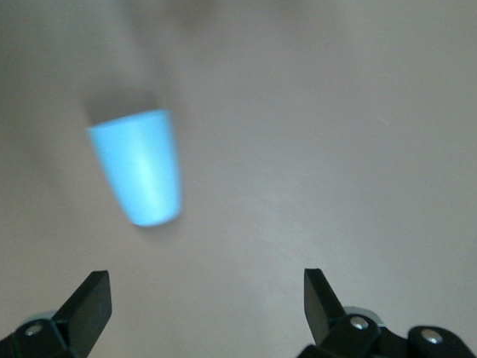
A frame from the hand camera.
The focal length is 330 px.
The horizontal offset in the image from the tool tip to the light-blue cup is 7.5 cm left.
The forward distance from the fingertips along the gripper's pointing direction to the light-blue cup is 15.2 cm.
